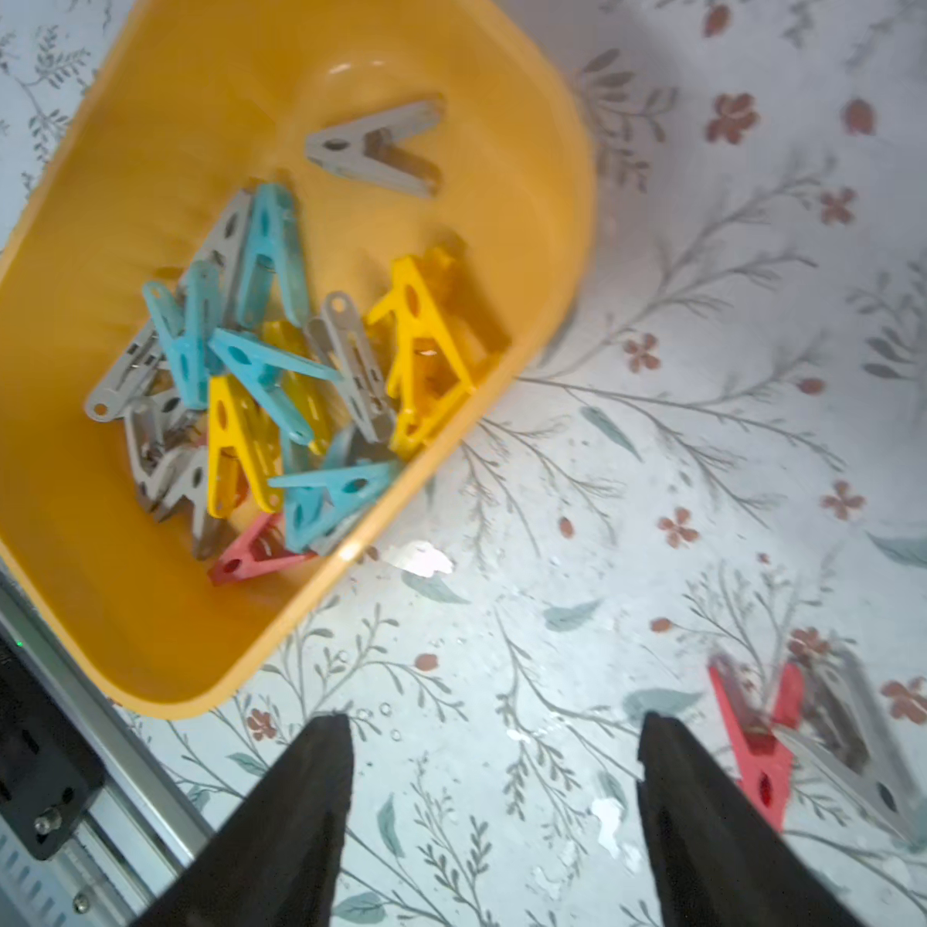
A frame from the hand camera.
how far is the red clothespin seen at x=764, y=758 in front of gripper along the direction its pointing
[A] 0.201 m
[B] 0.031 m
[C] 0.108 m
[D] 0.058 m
D
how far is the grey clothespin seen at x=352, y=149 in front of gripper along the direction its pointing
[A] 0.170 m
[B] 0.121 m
A
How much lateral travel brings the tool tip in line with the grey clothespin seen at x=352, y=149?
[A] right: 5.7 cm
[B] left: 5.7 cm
B
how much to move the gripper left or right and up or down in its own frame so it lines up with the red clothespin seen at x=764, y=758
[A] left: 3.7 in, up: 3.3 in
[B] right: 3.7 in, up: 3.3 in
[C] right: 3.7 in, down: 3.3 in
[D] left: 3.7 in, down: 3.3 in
C
